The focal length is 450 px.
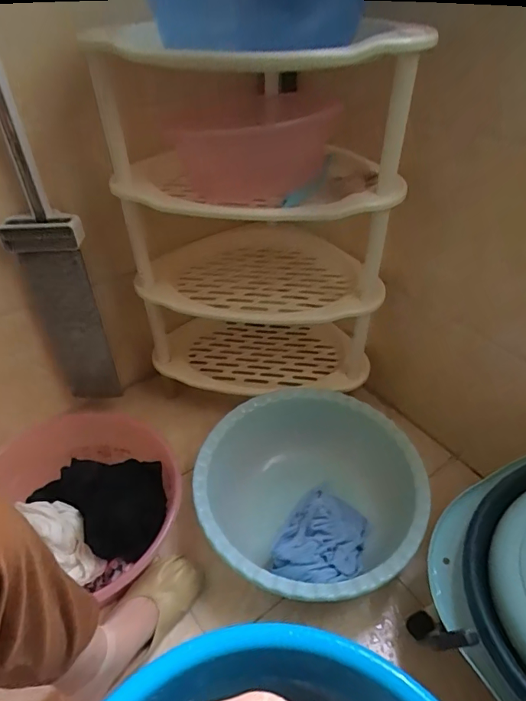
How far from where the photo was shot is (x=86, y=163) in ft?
2.598

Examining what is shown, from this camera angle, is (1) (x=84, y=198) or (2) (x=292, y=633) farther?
(1) (x=84, y=198)

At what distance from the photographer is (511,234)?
27.38 inches

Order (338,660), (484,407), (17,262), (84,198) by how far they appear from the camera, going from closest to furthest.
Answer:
(338,660) < (17,262) < (484,407) < (84,198)

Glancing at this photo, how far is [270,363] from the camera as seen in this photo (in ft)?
3.313

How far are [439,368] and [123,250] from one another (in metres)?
0.692

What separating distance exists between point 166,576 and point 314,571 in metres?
0.229

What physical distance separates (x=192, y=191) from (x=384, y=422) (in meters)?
0.543

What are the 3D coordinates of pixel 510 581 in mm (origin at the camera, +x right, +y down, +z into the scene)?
(301, 282, 547)

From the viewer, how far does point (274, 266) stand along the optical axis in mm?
959

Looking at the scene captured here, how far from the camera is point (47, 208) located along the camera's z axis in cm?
73.1

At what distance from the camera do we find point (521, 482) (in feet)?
2.000

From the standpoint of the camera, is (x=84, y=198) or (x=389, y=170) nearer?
(x=389, y=170)

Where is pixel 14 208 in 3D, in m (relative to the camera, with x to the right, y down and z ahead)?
(-0.379, -0.218, 0.685)

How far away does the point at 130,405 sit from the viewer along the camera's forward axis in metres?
0.976

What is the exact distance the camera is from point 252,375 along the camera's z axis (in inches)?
38.78

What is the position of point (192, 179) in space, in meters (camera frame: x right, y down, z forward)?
(-0.118, -0.285, 0.749)

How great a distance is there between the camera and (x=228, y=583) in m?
0.756

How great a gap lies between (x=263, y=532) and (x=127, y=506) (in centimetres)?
24.4

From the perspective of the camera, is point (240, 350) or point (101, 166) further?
point (240, 350)

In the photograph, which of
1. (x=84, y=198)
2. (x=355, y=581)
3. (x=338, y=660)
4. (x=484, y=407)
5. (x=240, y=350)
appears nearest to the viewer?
(x=338, y=660)

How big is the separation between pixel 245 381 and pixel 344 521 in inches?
13.91

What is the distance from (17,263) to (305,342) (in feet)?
1.977
